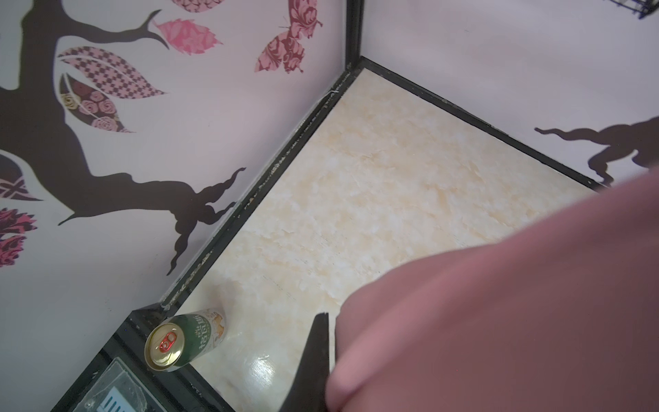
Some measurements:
* **pixel (400, 160) distance from viewpoint (cm):** 51.4
* **camera depth of pixel (546, 86) (cm):** 43.7
* **camera depth of pixel (112, 365) (cm):** 40.5
* **front-most of pixel (196, 341), pixel (466, 65):** pixel (196, 341)
* **true distance pixel (112, 365) to pixel (267, 23) (cm):** 60.5
* **estimated 3D distance, pixel (466, 65) to pixel (373, 184) (cm):** 30.7
* **pixel (373, 184) depth value (cm):** 49.9
* **pixel (267, 23) camera range (cm):** 36.3
